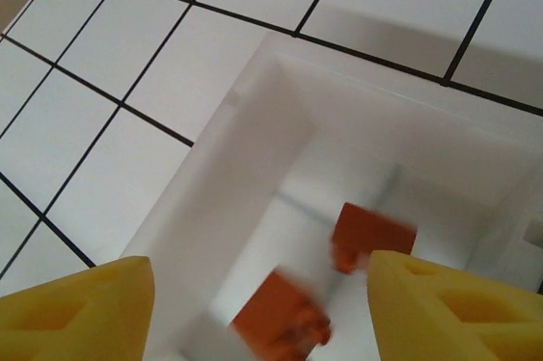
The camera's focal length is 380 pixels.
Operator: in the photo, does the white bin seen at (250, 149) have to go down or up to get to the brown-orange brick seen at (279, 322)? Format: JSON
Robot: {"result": "down"}
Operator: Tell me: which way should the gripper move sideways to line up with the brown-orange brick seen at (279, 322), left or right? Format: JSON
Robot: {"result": "right"}
